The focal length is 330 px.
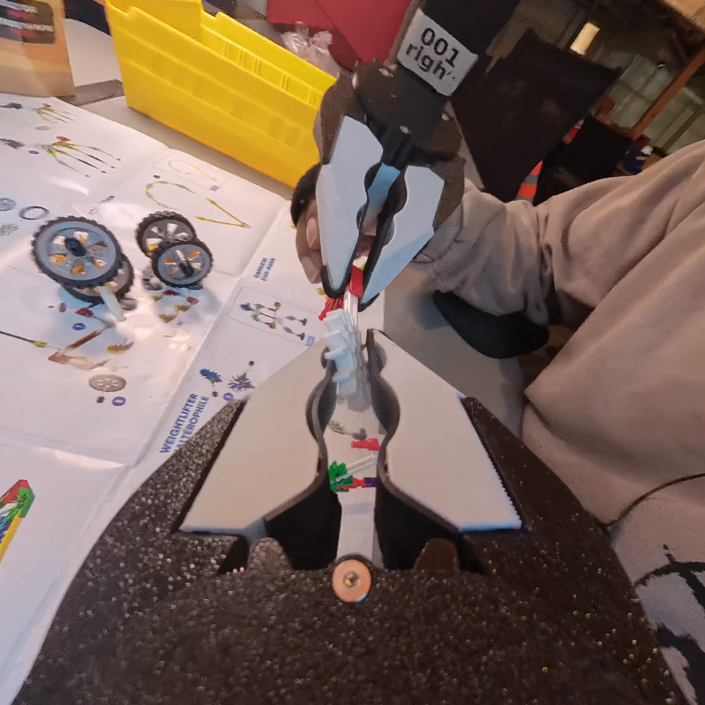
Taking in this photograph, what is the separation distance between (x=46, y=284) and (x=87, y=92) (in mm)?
349

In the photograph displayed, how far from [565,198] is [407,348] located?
24.4 cm

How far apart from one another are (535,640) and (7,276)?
12.92 inches

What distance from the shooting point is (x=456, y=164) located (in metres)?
0.21

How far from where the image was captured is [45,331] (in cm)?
21.6

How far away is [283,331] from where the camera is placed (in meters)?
0.29

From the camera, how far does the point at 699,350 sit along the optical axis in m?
0.21

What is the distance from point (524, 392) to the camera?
0.34 meters

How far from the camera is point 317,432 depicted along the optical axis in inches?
3.37

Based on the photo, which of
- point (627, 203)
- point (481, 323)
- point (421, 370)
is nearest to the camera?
point (421, 370)

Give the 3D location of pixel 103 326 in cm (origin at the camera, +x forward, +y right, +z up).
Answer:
(23.4, -17.0, 1.7)

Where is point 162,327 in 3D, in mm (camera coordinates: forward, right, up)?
(252, -139, 17)

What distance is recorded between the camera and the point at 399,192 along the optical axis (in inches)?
7.35

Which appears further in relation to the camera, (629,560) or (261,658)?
(629,560)

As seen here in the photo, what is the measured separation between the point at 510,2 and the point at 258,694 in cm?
25.7

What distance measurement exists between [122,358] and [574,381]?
1.138 ft

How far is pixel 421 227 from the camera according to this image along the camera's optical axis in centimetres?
17.7

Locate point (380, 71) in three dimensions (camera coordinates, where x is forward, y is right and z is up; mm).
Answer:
(203, 17, 163)

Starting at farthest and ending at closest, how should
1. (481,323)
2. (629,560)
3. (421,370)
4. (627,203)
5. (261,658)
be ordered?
1. (481,323)
2. (627,203)
3. (629,560)
4. (421,370)
5. (261,658)

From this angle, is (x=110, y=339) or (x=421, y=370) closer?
(x=421, y=370)

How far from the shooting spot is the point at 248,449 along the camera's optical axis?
0.08 meters

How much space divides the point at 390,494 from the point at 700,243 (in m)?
0.32
